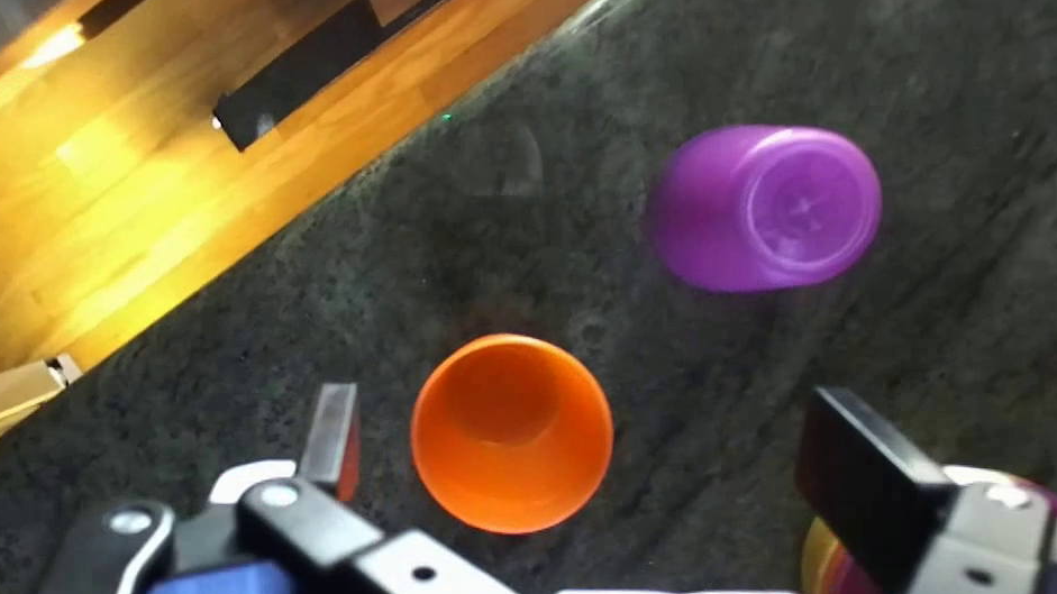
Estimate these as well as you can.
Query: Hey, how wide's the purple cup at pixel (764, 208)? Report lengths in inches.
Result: 2.4
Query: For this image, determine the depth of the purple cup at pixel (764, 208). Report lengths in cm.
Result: 30.1
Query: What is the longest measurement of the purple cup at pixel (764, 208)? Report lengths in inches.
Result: 4.0
